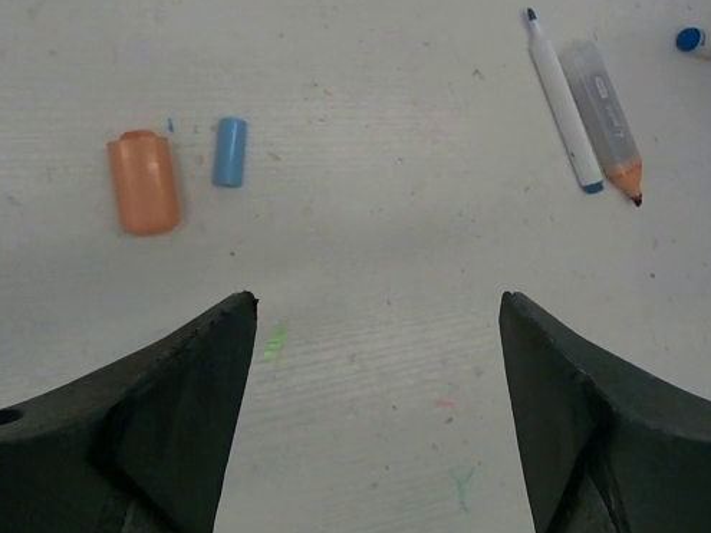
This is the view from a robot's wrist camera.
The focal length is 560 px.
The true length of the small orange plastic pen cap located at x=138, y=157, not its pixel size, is 4 cm.
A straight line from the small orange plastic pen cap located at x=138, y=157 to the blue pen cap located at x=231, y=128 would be 4 cm long.
